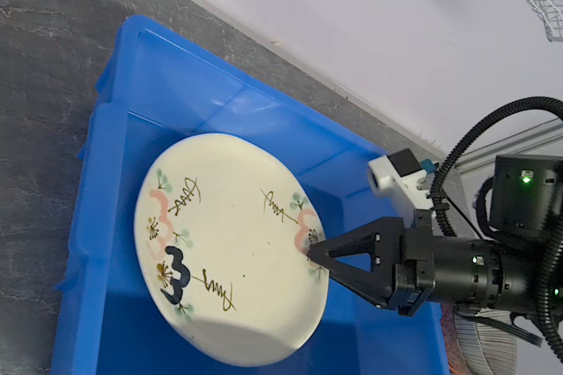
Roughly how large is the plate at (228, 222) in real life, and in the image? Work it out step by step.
Physical span ≈ 19.7 cm
Opposite edges: (214, 134), (246, 366)
Apparent span = √((246 − 214)² + (366 − 134)²) = 234 px
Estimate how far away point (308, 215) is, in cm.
41.8
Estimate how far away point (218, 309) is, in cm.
33.9
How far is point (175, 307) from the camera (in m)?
0.30
